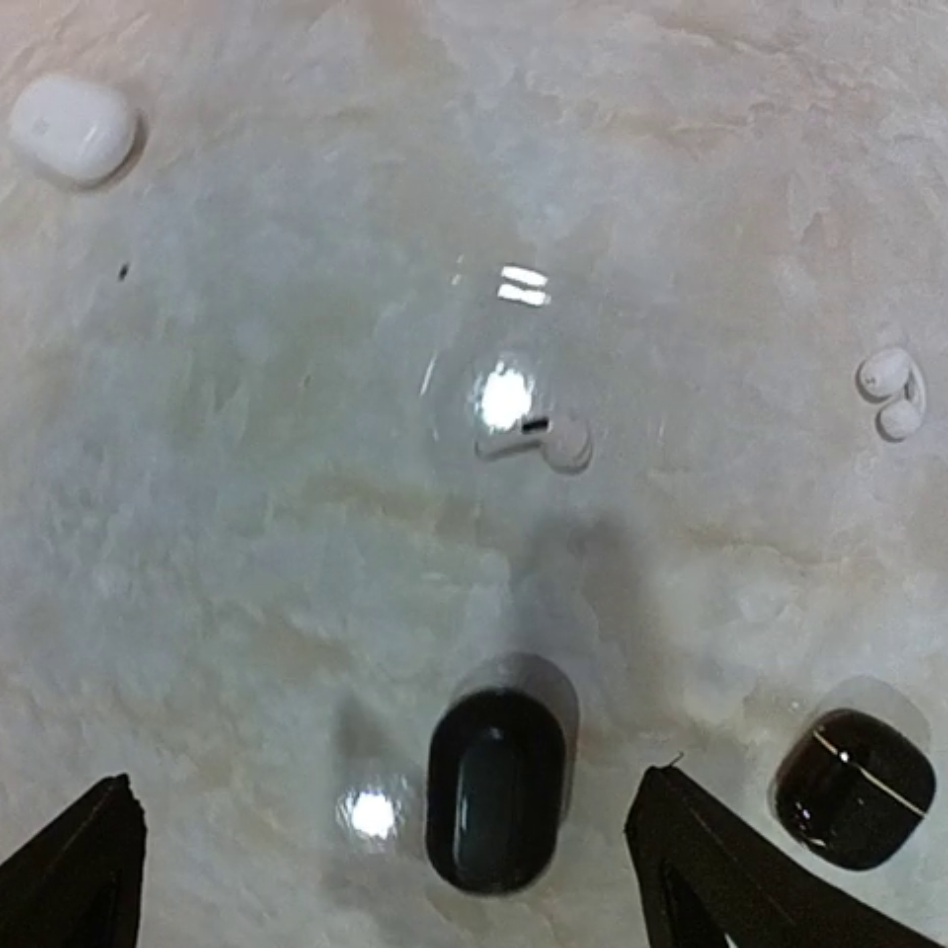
Q1. How far is the white earbud at 563,439 in front of your fingers, counting only the direction they point? (in centimeters) Just the number.
A1. 11.5

Q2. Is the white earbud at 563,439 higher or lower than the gripper's aim point in the wrist camera, and by what distance? (in centimeters) Just the number. Use signs: + is down.
A2. -1.5

Q3. does the gripper need to shift left to line up with the white earbud at 563,439
Return a boolean.
A3. False

